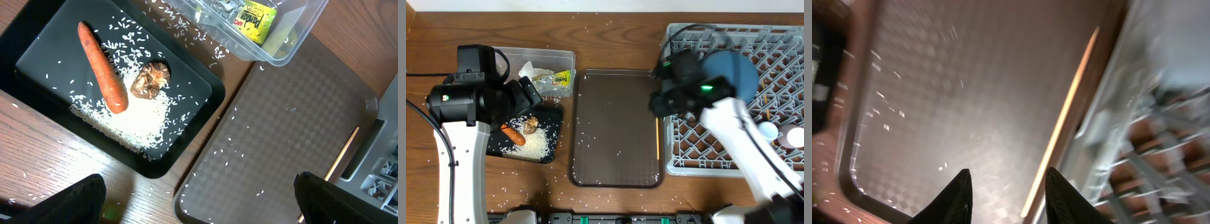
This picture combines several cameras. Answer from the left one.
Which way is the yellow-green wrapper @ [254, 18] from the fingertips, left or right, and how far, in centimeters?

8.8 cm to the right.

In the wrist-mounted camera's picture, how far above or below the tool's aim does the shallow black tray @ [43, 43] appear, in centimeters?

3.6 cm up.

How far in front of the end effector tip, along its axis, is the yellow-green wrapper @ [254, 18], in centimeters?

28.9 cm.

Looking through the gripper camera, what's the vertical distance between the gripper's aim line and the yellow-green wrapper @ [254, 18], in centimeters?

6.5 cm up.

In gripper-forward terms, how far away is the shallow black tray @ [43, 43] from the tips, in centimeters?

22.3 cm.

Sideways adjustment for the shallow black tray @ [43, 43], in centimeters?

22.0 cm to the left.

